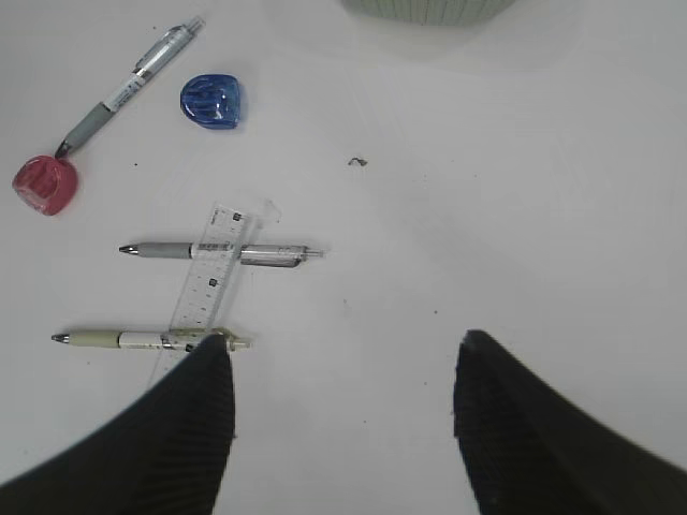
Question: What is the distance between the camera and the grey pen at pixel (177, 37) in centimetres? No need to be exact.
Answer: I'd say 39cm.

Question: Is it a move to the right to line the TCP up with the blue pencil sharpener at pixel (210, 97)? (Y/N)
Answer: N.

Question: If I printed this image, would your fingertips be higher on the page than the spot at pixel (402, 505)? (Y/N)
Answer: Y.

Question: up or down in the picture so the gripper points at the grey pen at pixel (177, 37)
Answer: Direction: up.

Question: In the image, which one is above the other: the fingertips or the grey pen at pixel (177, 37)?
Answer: In the image, the grey pen at pixel (177, 37) is above the fingertips.

